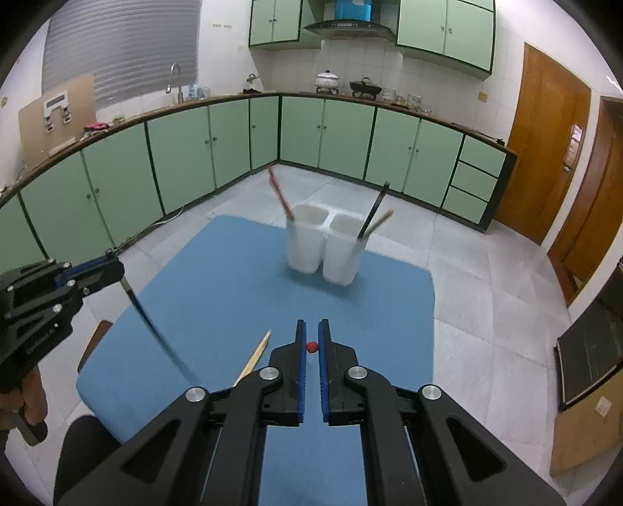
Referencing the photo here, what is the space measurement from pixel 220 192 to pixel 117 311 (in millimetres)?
1266

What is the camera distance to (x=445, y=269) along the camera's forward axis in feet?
4.297

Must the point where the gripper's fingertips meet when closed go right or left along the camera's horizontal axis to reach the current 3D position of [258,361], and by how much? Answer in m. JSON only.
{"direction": "left", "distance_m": 0.083}

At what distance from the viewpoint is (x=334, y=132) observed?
187.4cm

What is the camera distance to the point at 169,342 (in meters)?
0.343

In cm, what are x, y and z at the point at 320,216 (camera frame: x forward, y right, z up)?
(45.6, 1.7, 9.3)

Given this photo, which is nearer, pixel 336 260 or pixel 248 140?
pixel 336 260

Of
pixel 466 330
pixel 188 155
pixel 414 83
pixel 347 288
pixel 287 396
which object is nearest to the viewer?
pixel 287 396

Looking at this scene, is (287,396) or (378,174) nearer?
(287,396)

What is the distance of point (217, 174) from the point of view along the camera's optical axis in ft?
5.524

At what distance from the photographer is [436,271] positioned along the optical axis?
4.233 feet

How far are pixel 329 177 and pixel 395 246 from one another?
1.071 m

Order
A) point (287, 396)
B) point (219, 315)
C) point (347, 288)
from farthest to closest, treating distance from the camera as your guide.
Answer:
point (347, 288) > point (219, 315) > point (287, 396)

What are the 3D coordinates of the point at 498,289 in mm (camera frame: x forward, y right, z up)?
(1210, 1224, -155)

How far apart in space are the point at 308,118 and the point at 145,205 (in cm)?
156.1

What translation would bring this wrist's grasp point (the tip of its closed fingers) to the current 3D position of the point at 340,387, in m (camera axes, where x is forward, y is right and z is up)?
(-0.053, 0.009, -0.006)

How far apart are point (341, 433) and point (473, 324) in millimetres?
1096

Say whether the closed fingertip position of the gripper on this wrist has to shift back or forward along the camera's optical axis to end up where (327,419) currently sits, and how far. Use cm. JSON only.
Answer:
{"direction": "back", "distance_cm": 6.3}

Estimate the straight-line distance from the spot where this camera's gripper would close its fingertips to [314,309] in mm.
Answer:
299

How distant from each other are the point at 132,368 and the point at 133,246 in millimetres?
1334

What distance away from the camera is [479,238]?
1.635 metres

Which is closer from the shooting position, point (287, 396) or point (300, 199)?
point (287, 396)

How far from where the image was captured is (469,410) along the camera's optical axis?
68.5cm

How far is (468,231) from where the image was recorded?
66.45 inches

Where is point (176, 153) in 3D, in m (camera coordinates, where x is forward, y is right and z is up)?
(1.272, -0.895, 0.739)

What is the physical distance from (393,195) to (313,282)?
5.880ft

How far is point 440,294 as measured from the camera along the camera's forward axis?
115.3cm
